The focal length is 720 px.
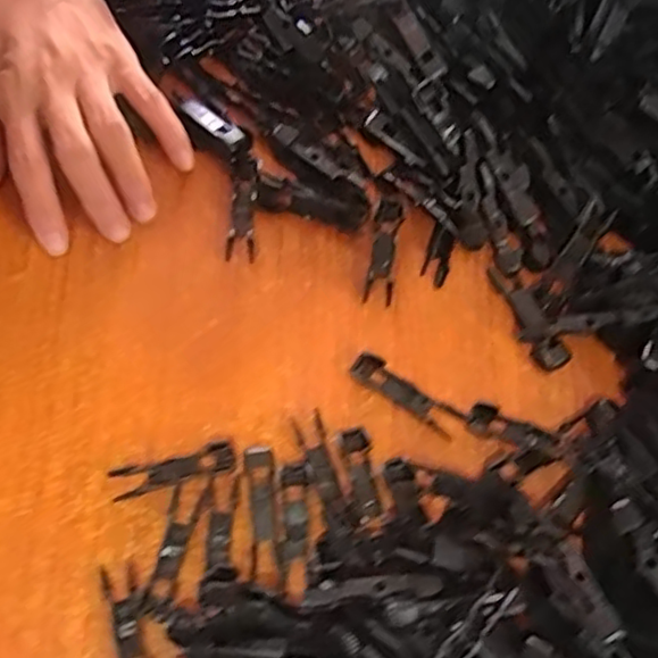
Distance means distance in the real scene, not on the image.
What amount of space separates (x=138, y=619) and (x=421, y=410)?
0.500ft

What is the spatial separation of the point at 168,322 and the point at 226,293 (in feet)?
0.102

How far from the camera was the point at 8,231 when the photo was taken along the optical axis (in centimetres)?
34.9

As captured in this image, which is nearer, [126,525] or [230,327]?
[126,525]

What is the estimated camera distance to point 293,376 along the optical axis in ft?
1.109

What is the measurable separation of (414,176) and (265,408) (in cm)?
13.8

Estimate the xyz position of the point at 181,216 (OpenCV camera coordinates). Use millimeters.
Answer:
(-74, -56, 360)

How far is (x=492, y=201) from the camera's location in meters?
0.356

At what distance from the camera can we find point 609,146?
0.354 meters

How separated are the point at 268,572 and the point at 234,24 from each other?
10.91 inches

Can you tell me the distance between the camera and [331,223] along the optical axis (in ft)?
1.171

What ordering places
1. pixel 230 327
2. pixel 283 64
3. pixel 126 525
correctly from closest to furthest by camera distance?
pixel 126 525 → pixel 230 327 → pixel 283 64

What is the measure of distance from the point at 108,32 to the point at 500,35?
0.199 metres

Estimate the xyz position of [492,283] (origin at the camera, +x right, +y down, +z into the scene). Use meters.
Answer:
(0.080, -0.022, 0.361)

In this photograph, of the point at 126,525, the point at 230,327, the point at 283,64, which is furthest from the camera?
the point at 283,64

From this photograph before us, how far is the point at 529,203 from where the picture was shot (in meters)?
0.355

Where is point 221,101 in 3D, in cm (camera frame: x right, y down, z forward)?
(-5.6, -11.8, 37.8)

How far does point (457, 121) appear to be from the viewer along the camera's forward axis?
0.368m

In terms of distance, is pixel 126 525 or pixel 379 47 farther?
pixel 379 47

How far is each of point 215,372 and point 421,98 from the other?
0.172 metres

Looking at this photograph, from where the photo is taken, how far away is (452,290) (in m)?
0.358

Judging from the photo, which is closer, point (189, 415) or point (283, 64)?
point (189, 415)

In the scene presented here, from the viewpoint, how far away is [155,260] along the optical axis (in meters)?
0.352
